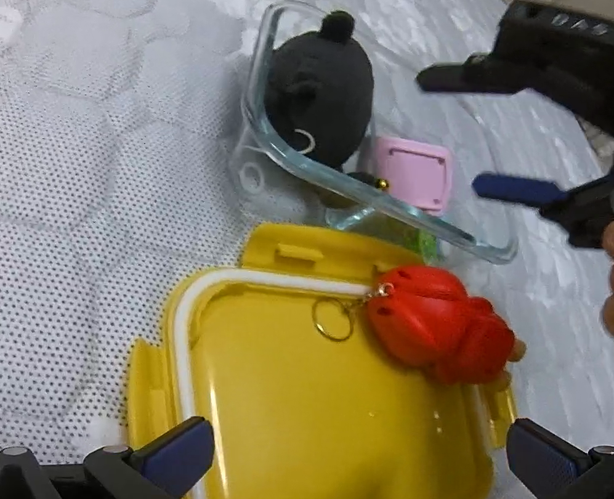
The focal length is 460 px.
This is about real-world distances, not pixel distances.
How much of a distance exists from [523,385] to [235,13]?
35.3 cm

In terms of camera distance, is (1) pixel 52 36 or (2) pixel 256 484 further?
(1) pixel 52 36

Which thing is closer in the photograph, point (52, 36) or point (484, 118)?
point (52, 36)

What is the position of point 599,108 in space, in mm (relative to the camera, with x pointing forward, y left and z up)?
(149, -112, 60)

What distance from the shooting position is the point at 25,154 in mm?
173

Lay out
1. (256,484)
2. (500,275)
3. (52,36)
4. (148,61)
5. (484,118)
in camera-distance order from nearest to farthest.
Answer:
(256,484) → (52,36) → (148,61) → (500,275) → (484,118)

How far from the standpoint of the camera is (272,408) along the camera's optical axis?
0.617ft

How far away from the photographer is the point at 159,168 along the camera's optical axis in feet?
0.701

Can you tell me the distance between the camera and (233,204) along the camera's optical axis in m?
0.234

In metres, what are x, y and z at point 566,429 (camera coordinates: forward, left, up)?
(0.325, -0.219, -0.148)

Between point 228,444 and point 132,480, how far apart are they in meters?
0.095

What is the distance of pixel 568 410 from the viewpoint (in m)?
0.339

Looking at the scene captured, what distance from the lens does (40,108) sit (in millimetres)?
187

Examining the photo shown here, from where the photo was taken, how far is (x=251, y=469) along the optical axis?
169mm

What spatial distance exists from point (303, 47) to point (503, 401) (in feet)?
0.795

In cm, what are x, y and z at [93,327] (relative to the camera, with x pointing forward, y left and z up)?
(16.4, 8.3, -2.7)

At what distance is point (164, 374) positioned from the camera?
0.538 feet

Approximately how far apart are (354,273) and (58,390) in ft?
0.521

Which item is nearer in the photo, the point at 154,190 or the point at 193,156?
the point at 154,190

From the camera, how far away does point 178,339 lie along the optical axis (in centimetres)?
17.3

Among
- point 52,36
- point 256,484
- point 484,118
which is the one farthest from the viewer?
point 484,118

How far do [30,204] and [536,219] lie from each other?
0.470 meters

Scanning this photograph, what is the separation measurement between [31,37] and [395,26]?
0.391 metres
